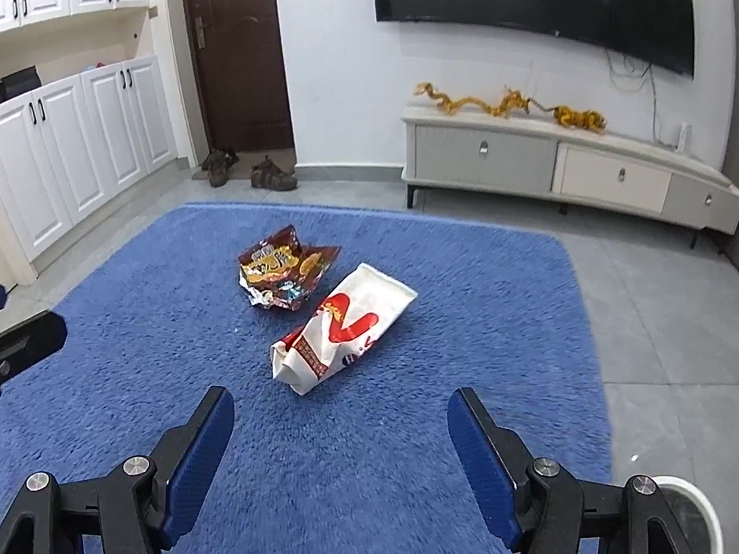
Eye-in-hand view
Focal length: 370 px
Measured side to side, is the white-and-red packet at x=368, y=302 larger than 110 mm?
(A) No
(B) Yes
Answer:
(A)
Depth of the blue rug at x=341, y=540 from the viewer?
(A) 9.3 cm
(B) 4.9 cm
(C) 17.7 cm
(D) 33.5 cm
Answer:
(C)
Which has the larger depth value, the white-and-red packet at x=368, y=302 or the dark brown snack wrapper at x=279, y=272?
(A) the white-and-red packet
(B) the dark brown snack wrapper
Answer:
(B)
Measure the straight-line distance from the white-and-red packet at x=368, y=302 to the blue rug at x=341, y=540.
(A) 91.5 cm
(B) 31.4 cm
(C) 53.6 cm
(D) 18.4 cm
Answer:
(D)
